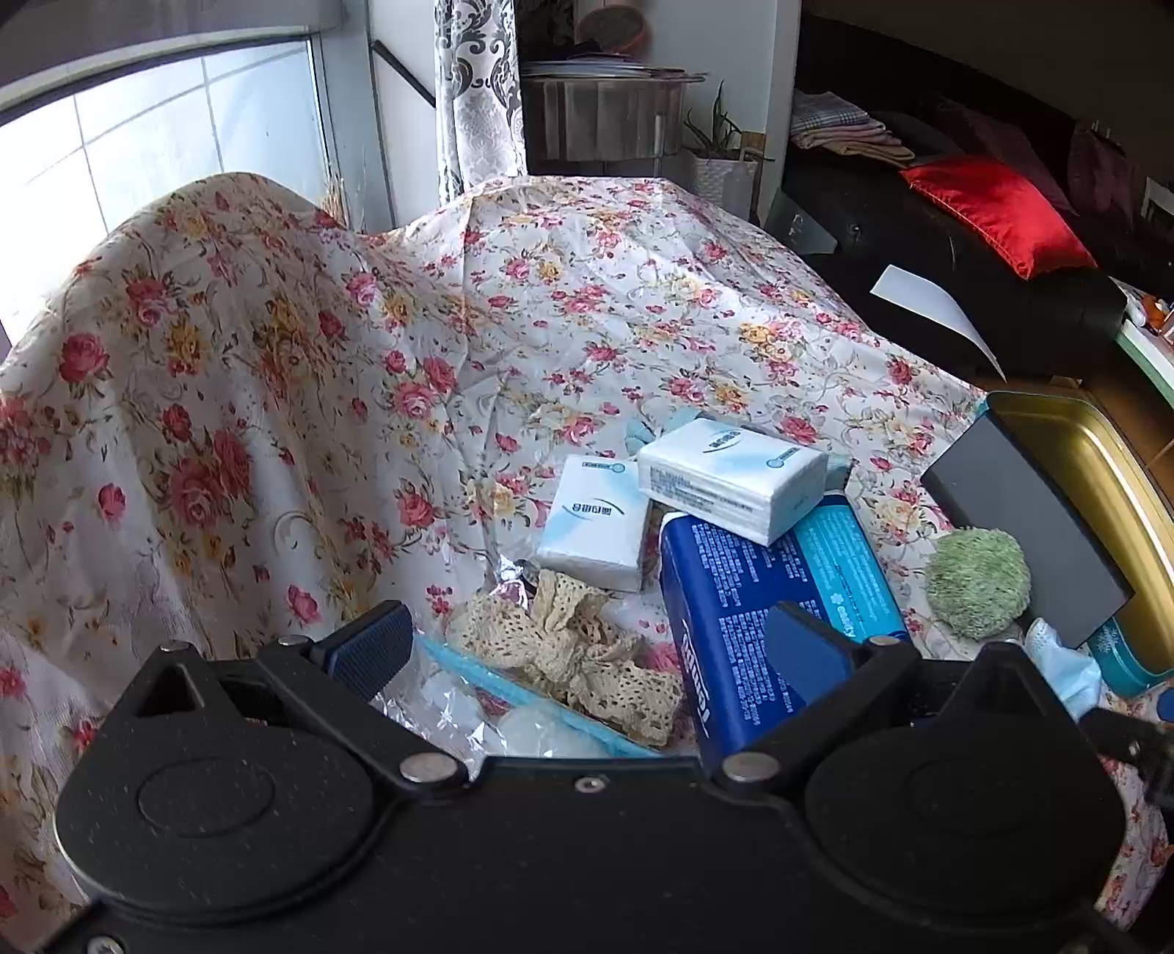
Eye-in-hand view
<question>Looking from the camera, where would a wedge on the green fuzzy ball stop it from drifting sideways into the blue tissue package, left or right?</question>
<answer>Left</answer>
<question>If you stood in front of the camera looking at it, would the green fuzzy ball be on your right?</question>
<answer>No</answer>
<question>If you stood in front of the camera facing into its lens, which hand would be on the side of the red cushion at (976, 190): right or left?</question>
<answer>Left</answer>
